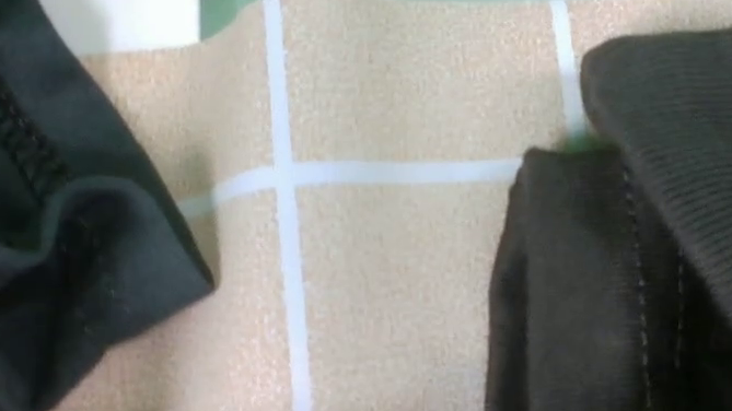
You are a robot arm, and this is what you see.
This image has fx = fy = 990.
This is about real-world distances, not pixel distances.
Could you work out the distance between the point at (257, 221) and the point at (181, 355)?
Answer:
22 millimeters
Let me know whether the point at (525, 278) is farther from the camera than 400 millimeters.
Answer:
no
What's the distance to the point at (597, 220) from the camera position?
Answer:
134 millimeters
